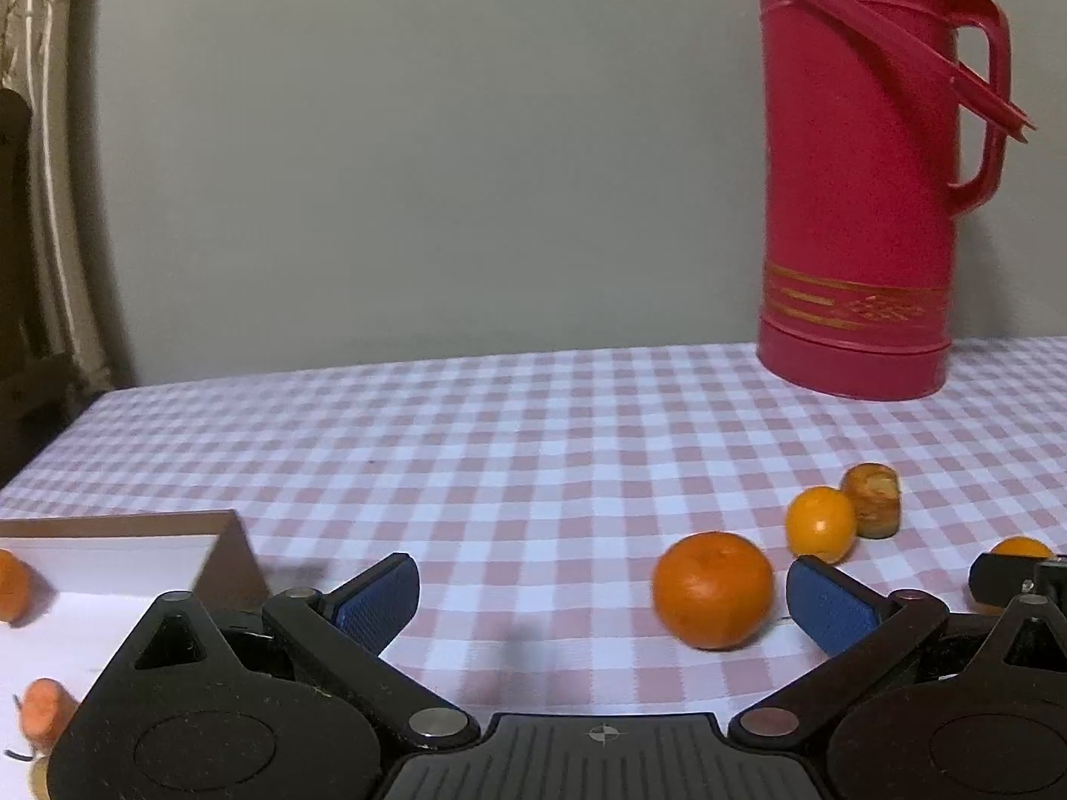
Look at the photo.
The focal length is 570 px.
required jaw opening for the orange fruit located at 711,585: 1.6 inches
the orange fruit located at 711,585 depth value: 6.7 inches
